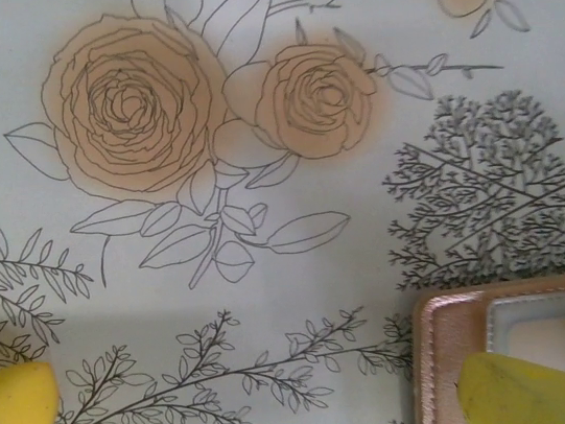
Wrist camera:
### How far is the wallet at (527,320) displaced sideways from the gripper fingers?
right 0.070 m

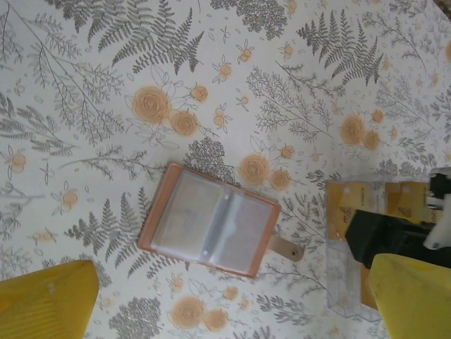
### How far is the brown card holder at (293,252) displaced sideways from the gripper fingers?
right 0.081 m

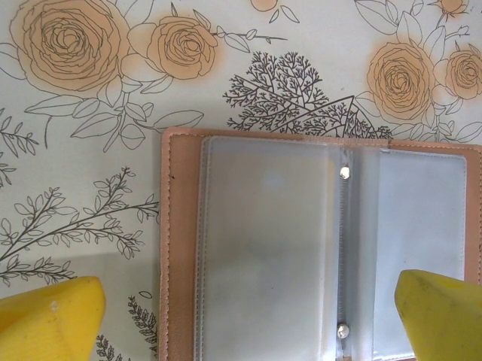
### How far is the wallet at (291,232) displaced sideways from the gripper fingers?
right 0.018 m

